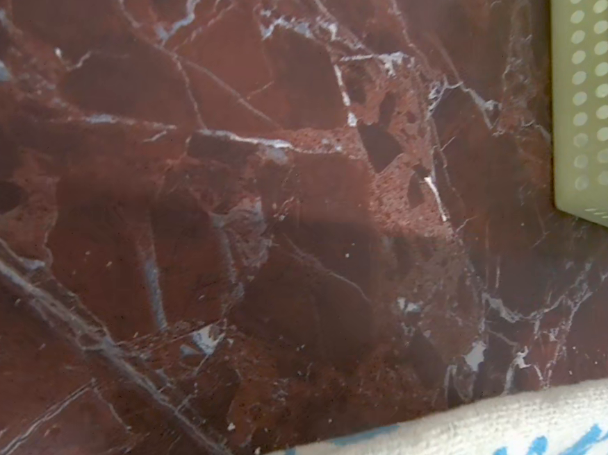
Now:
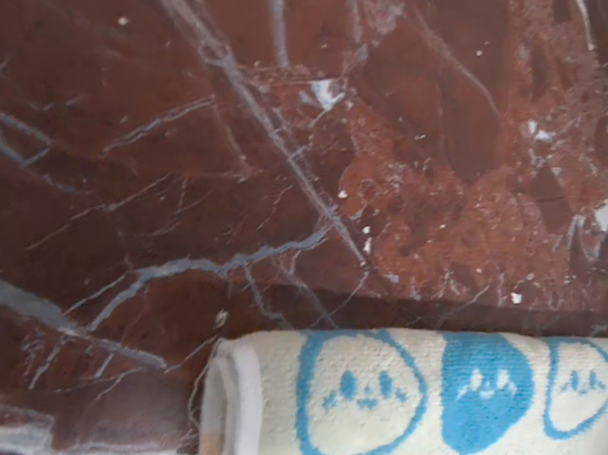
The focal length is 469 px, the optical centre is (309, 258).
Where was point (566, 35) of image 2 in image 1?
[422, 215]
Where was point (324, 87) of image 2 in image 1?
[204, 333]
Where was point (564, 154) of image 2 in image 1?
[432, 316]
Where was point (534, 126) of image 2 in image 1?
[403, 302]
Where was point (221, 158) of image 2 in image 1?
[105, 436]
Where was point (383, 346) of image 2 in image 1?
moved
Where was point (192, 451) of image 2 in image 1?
out of view
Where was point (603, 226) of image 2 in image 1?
[473, 367]
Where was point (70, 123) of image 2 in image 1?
out of view
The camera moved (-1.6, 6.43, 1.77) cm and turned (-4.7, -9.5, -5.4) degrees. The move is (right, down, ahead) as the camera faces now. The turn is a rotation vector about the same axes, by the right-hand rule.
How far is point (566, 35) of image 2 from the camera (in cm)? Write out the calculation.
Same point in image 1: (422, 215)
Lens distortion: small, but non-square pixels can throw off triangulation
Depth ≈ 22.2 cm
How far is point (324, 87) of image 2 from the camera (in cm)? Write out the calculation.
Same point in image 1: (204, 333)
Lens distortion: small, but non-square pixels can throw off triangulation
Depth ≈ 16.1 cm
